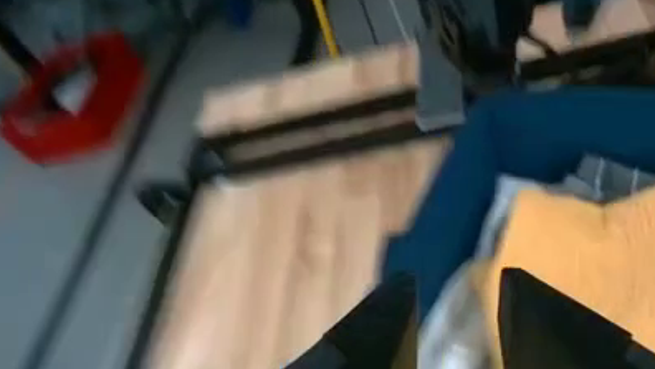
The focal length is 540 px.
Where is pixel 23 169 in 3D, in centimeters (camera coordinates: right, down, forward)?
(-131.3, -6.2, 250.7)

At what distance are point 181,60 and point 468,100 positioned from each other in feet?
7.559

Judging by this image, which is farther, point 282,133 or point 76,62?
point 76,62

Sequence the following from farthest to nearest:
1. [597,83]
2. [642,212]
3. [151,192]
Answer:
[151,192] → [597,83] → [642,212]

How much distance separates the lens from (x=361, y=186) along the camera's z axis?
1.871 feet

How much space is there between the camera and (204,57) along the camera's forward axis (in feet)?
8.436

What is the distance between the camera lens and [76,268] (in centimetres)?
193.4

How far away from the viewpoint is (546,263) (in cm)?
33.8

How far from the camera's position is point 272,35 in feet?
8.189

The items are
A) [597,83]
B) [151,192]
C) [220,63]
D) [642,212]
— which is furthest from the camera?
[220,63]

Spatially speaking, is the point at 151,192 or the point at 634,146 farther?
the point at 151,192

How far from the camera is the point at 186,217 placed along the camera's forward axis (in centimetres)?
65.4

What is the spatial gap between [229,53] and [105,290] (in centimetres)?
120.1

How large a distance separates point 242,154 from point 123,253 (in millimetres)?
1369

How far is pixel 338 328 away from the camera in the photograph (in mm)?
76

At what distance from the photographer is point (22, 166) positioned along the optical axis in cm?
253.4

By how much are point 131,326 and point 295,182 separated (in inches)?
8.94

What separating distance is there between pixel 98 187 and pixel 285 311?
1899 mm

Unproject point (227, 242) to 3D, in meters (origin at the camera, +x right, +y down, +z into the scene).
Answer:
(-0.106, 0.063, 0.596)

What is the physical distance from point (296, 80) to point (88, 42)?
228.9 cm

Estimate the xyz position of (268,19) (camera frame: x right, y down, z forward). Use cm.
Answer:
(-26.7, -77.7, 259.7)

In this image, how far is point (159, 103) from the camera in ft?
8.037

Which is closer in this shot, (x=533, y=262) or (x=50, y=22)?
(x=533, y=262)
